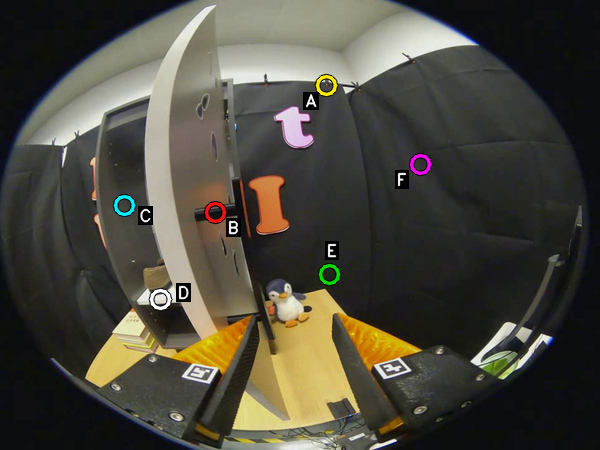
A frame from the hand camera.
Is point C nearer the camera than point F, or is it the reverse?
point C
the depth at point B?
11.6cm
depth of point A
92.6cm
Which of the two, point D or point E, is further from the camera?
point E
